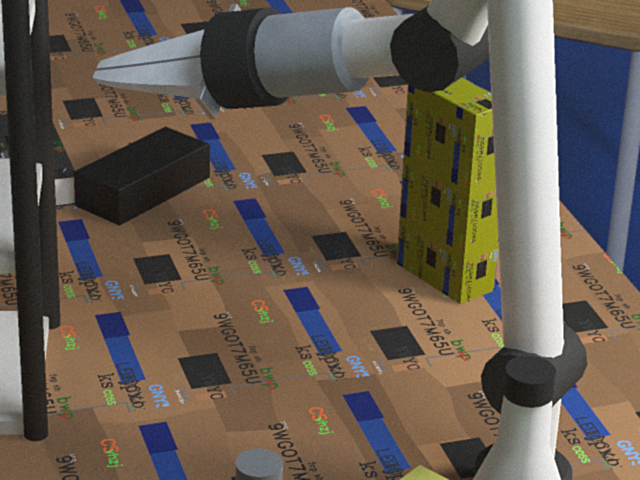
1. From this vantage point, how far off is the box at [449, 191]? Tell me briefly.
The depth is 159 centimeters.
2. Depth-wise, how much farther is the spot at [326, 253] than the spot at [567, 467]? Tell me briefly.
Something like 32 centimeters.
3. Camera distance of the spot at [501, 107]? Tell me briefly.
I'd say 123 centimeters.
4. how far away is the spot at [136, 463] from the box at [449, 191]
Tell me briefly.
The distance is about 37 centimeters.
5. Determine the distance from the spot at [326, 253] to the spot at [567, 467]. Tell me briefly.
40 centimeters
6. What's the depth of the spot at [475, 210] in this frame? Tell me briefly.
Close to 158 centimeters.
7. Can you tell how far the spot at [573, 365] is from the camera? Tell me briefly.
132 centimeters.
